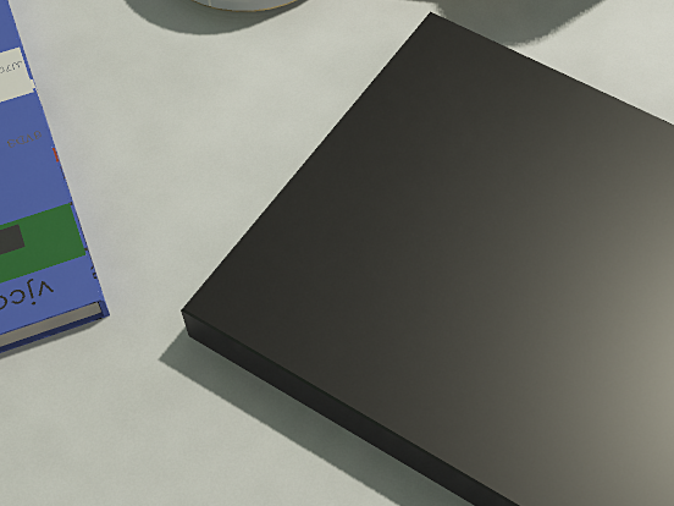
Query: How far from the point at (239, 218) is the box at (537, 293)?
a) 12.2 centimetres b) 19.7 centimetres
Result: a) 12.2 centimetres
Query: Can you tell how far the box at (537, 293) is from the camera?
a) 74.7 centimetres b) 45.6 centimetres
Result: b) 45.6 centimetres
Query: What depth does the camera see the point at (261, 358) at?
a) 45.0 centimetres b) 109.5 centimetres c) 70.2 centimetres
Result: a) 45.0 centimetres
Query: Camera distance of the point at (239, 218)?
a) 17.2 centimetres b) 29.5 centimetres c) 50.5 centimetres
Result: c) 50.5 centimetres
Query: What's the camera's distance to the point at (27, 258)?
a) 11.6 centimetres b) 48.5 centimetres c) 23.7 centimetres
Result: b) 48.5 centimetres
Query: Roughly how far is the point at (631, 320) from the point at (130, 396) in the actual scene?
a) 84.6 centimetres b) 8.2 centimetres c) 38.9 centimetres d) 17.9 centimetres
Result: d) 17.9 centimetres
